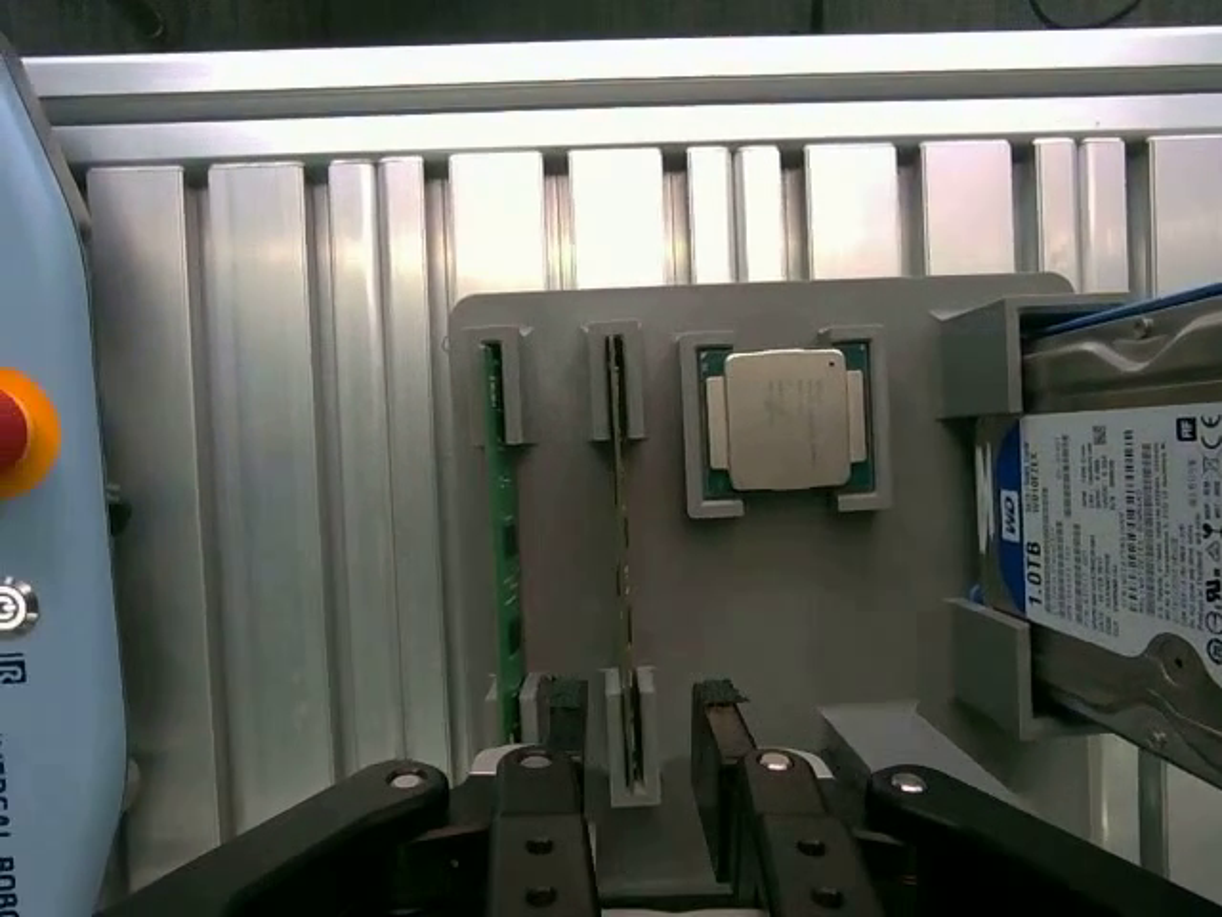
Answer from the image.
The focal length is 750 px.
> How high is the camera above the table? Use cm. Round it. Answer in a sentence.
The camera is 25 cm above the table.
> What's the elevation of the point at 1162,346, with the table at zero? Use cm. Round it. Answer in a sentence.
Measured up from the table, the point at 1162,346 is at 9 cm.
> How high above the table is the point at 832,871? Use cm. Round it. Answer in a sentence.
Measured up from the table, the point at 832,871 is at 18 cm.
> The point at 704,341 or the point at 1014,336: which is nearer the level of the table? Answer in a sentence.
Of the point at 704,341 and the point at 1014,336, the point at 704,341 is lower.
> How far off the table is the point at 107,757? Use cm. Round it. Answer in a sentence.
The point at 107,757 is 3 cm above the table.
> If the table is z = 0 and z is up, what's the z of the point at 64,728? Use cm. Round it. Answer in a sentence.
Measured up from the table, the point at 64,728 is at 4 cm.
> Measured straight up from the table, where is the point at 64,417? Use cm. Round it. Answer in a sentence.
Relative to the table, the height of the point at 64,417 is 4 cm.
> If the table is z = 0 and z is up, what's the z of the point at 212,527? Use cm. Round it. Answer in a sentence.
The point at 212,527 is 0 cm above the table.
